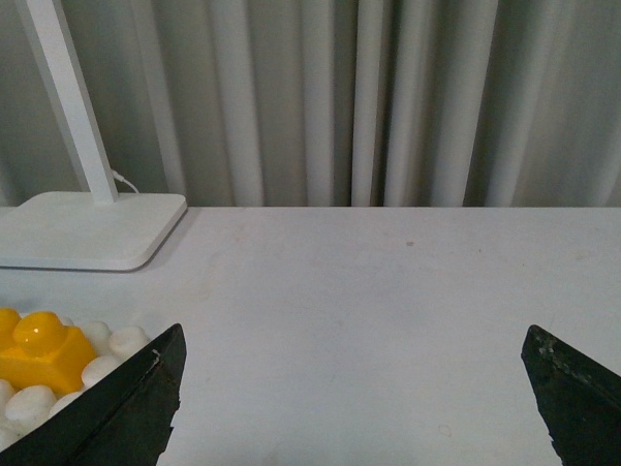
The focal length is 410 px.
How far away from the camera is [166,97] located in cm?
54.1

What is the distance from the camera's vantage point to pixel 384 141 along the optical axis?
56.2 cm

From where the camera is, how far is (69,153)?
23.24 inches

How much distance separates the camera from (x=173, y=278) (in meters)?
0.43

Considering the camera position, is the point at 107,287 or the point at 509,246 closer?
the point at 107,287

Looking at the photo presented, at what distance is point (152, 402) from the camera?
0.08 metres

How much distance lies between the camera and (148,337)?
0.33 m

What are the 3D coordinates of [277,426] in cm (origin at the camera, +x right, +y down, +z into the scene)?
(-2.3, 13.3, 27.9)

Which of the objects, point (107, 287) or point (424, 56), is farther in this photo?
point (424, 56)

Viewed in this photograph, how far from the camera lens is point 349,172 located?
592 mm

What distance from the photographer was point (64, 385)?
10.74 inches

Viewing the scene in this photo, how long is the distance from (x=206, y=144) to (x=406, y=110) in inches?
10.97

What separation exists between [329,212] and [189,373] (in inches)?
12.04

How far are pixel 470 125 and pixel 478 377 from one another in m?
0.33

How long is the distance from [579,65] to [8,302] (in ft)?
2.28

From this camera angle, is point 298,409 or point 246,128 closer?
point 298,409

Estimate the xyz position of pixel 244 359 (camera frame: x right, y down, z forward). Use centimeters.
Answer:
(-5.4, 10.3, 33.4)
